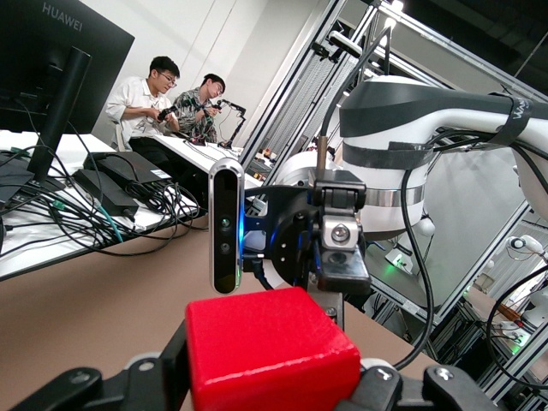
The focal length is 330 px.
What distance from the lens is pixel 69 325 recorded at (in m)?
0.50

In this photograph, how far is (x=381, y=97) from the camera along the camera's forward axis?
32.7cm

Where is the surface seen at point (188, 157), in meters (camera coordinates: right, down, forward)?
(-0.530, -0.309, 2.001)

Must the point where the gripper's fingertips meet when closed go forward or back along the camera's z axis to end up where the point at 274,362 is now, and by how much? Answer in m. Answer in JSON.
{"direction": "back", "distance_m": 0.070}

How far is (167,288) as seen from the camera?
2.320 ft

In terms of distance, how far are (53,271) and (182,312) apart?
24.1cm

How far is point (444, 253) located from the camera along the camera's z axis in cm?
206.1

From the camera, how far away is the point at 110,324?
540mm

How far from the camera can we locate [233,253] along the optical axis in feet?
0.76

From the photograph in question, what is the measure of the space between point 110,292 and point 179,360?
0.56 m

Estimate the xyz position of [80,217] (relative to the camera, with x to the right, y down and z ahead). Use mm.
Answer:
(-437, 19, 732)

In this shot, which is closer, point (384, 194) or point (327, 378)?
point (327, 378)

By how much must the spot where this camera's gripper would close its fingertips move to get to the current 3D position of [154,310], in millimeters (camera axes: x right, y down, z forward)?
(-221, 130, 462)

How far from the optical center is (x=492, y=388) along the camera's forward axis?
1.16m

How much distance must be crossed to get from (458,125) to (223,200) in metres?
0.28

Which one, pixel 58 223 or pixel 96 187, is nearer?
pixel 58 223

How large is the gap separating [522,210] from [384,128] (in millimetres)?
1785

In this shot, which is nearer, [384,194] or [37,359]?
[384,194]

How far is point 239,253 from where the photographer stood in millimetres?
233

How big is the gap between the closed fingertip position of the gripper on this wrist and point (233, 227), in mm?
82

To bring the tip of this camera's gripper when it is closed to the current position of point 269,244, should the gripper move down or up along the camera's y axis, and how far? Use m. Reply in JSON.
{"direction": "up", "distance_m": 0.036}

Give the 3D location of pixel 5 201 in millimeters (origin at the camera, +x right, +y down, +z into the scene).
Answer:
(-493, -14, 598)

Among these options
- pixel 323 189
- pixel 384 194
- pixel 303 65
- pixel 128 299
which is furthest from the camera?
pixel 303 65

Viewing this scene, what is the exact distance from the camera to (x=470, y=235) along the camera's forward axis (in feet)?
6.34

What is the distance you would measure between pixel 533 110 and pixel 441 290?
1.78 m

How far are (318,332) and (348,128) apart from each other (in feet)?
0.93

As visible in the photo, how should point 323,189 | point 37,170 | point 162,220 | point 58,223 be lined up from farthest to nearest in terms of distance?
point 162,220
point 37,170
point 58,223
point 323,189
